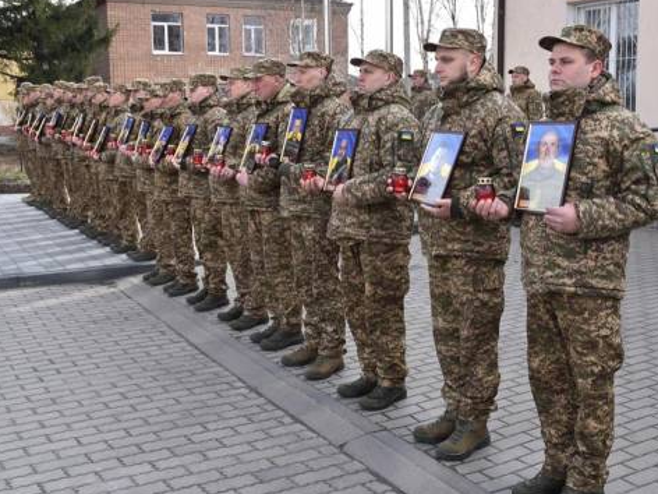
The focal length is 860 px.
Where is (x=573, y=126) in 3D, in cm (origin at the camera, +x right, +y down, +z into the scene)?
(105, -52, 366)

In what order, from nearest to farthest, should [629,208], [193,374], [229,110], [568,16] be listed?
[629,208] < [193,374] < [229,110] < [568,16]

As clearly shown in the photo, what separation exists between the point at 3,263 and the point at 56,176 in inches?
169

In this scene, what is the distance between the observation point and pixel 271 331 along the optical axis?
708 cm

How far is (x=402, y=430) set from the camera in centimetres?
509

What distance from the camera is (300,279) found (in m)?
6.38

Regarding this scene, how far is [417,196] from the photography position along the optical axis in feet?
14.9

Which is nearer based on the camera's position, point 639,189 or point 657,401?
point 639,189

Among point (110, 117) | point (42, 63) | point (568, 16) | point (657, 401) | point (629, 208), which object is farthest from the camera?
point (42, 63)

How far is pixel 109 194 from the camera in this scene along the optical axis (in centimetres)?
1163

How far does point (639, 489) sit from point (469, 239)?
1.49m

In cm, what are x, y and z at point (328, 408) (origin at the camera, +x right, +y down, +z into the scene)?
(0, 103, 550)

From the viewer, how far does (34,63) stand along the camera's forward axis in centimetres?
2966

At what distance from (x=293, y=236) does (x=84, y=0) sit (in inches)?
1067

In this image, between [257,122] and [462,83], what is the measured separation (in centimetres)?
279

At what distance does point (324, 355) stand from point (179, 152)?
3.02m

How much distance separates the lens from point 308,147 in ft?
20.4

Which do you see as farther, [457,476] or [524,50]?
[524,50]

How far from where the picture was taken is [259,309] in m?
7.52

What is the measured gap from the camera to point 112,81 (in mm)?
37013

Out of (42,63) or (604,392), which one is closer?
(604,392)

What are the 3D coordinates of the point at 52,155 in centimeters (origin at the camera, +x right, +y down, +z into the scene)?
(-462, -153, 1443)

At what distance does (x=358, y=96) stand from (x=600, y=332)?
235 centimetres
